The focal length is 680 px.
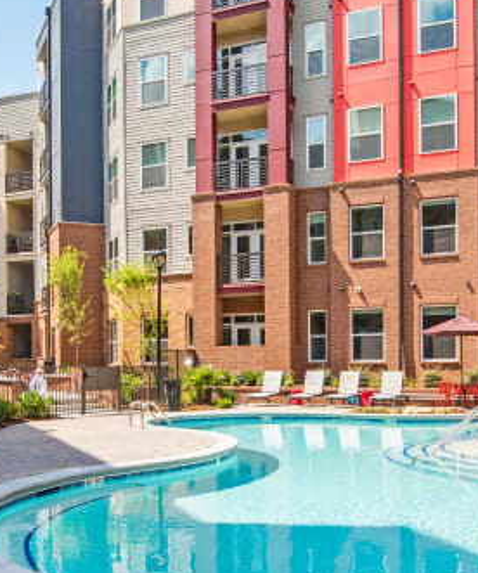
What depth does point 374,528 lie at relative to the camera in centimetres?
748

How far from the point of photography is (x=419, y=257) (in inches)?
839

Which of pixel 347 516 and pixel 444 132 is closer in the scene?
pixel 347 516

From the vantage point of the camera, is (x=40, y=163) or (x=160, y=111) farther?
(x=40, y=163)

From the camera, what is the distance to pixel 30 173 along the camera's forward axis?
118 feet

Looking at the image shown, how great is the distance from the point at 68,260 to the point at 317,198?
10392mm

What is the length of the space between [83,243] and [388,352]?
1411cm

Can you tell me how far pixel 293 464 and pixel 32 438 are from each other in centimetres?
518

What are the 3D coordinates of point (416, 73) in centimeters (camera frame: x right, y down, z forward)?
(564, -671, 2221)

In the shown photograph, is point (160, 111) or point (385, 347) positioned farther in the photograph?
point (160, 111)

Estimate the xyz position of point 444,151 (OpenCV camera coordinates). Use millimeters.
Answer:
(6388, -4165, 21578)

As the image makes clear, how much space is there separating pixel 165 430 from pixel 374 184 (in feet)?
37.5

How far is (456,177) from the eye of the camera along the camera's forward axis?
2113 cm

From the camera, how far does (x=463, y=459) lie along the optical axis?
10906mm

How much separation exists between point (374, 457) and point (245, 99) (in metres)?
15.0

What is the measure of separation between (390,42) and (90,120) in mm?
13408

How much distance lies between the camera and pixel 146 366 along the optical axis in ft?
77.9

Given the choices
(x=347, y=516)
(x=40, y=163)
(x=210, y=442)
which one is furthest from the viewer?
(x=40, y=163)

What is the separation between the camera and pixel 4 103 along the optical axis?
3649 cm

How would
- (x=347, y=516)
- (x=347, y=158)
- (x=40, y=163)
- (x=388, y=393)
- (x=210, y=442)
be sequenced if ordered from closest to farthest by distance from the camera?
(x=347, y=516)
(x=210, y=442)
(x=388, y=393)
(x=347, y=158)
(x=40, y=163)

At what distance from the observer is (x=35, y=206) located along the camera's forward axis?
34237 millimetres

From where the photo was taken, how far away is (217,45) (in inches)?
998

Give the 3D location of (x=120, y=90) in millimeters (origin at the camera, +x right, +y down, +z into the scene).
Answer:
(-4596, -7536, 27134)
